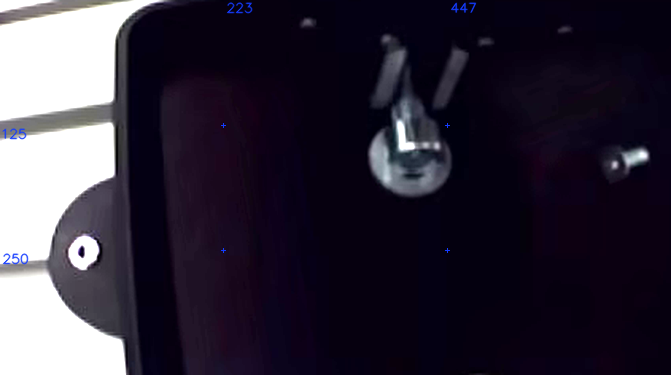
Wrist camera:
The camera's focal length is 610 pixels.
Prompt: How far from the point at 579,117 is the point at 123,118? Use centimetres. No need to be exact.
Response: 14

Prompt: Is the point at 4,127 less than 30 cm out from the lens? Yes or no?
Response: yes

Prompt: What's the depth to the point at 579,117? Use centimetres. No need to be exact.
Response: 18

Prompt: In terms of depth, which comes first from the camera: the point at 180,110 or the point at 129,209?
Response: point at 129,209

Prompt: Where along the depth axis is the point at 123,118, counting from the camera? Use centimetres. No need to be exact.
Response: 16

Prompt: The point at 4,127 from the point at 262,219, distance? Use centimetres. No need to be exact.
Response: 10

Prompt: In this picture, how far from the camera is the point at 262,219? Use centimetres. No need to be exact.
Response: 16

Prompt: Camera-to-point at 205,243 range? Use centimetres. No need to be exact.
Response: 16

